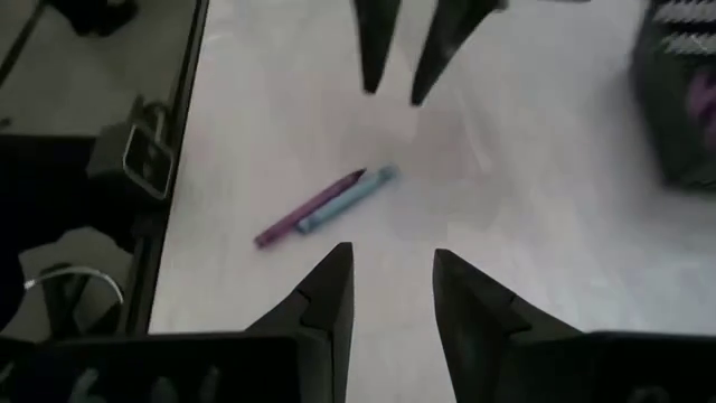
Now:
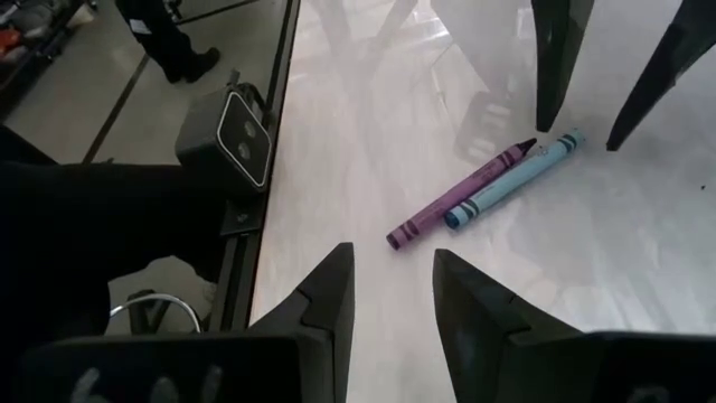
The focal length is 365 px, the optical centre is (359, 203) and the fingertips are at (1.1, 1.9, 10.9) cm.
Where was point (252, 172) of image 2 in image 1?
[155, 186]
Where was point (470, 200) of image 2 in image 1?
[314, 214]
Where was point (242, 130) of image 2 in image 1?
[145, 153]
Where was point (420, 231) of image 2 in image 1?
[278, 235]
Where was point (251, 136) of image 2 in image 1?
[153, 157]
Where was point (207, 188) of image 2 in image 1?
[117, 200]
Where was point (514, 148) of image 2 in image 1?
[350, 175]
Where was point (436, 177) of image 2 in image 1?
[296, 193]
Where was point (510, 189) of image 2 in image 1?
[341, 207]
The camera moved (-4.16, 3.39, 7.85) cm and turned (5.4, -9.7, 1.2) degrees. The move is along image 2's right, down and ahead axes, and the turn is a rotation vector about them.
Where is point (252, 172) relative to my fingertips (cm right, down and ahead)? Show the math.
In image 1: (155, 186)
Lens distortion: small
Corrected for the turn = (155, 186) rotated by (-5.4, 9.7, -1.2) degrees = (230, 224)
Shift in y = 224 - 172 = 52 px
Pixels from centre = 224 - 203 = 21 px
Depth = (focal length · move down - pixels from centre · move ahead) / shift = (365 · 3.39 - 21 · 7.85) / 52 = (1237.35 - 164.85) / 52 = 1072.5 / 52 = 20.6 cm
Right of the camera = (x - centre x) · depth / focal length = (252 - 359) · 20.6 / 365 = -6.0 cm
Down from the camera = (y - centre y) · depth / focal length = (172 - 203) · 20.6 / 365 = -1.7 cm
Offset = (right, down, depth) - fingertips = (-6.0, -1.7, 20.6) - (1.1, 1.9, 10.9) = (-7.1, -3.6, 9.7) cm
Is that point where the fingertips would close? no
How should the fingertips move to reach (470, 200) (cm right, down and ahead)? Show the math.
In image 1: (314, 214)
Lens distortion: small
Corrected for the turn = (314, 214) rotated by (-5.4, 9.7, -1.2) degrees = (377, 249)
Shift in x = 377 - 470 = -93 px
Pixels from centre = 377 - 359 = 18 px
Depth = (focal length · move right - pixels from centre · move ahead) / shift = (365 · (-4.16) - 18 · 7.85) / (-93) = (-1518.4 - 141.3) / (-93) = -1659.7 / (-93) = 17.8 cm
Right of the camera = (x - centre x) · depth / focal length = (470 - 359) · 17.8 / 365 = 5.4 cm
Down from the camera = (y - centre y) · depth / focal length = (200 - 203) · 17.8 / 365 = -0.1 cm
Offset = (right, down, depth) - fingertips = (5.4, -0.1, 17.8) - (1.1, 1.9, 10.9) = (4.3, -2.0, 6.9) cm
Is that point where the fingertips would close? no
